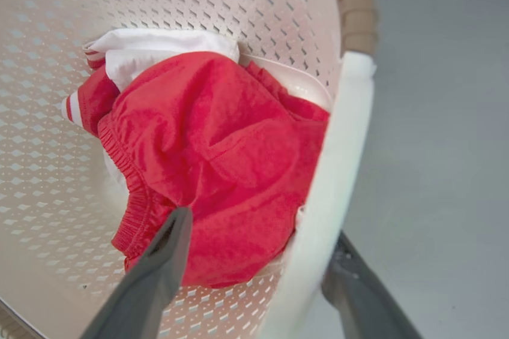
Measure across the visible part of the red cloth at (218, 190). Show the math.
Actual span: about 18.0 cm
Edges: (192, 52), (237, 283)
Apparent span = sqrt((237 - 192)^2 + (283 - 52)^2) = 235 px
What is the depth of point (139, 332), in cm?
6.8
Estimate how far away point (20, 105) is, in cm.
26.9
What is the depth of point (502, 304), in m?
0.205
